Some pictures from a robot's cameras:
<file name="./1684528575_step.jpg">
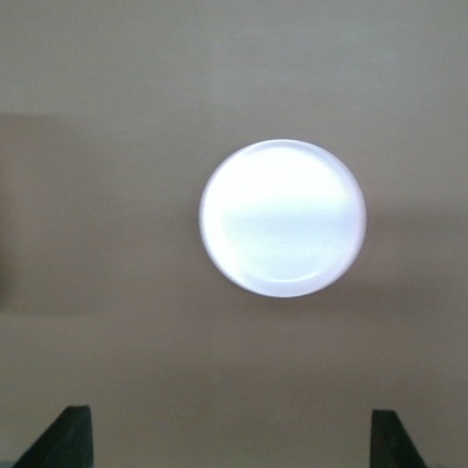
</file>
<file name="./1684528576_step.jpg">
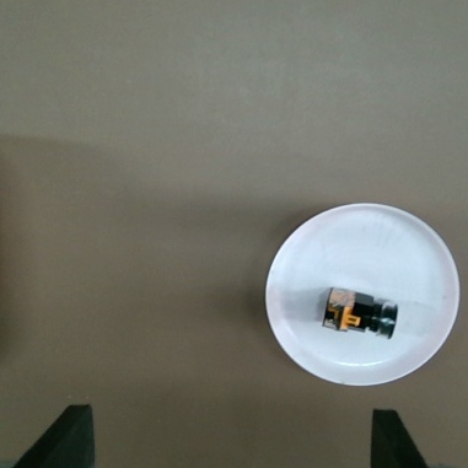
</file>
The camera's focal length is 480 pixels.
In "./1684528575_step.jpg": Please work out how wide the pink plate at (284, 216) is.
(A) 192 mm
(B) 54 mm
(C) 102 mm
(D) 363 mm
(A)
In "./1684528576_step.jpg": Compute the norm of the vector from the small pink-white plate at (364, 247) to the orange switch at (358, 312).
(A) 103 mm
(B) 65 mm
(B)
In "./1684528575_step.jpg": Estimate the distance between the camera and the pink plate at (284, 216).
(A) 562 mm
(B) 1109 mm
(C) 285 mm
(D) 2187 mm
(A)
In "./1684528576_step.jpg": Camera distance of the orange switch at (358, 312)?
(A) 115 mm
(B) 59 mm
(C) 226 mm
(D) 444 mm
(D)
